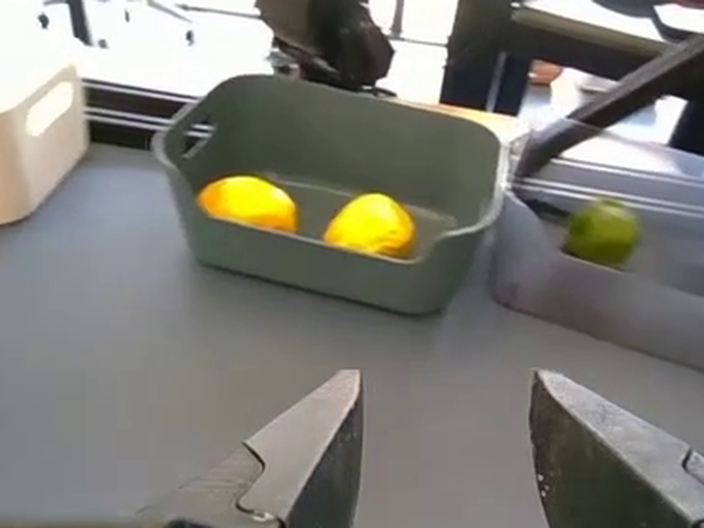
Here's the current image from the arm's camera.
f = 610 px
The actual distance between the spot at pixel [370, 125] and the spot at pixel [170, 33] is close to 250.4 cm.
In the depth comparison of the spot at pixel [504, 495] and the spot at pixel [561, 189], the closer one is the spot at pixel [504, 495].
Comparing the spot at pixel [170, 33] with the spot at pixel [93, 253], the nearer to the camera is the spot at pixel [93, 253].
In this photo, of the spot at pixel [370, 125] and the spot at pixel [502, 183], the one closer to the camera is the spot at pixel [502, 183].
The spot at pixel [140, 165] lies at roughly 48.4 cm from the camera.
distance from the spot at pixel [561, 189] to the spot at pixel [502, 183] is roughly 13.3 cm
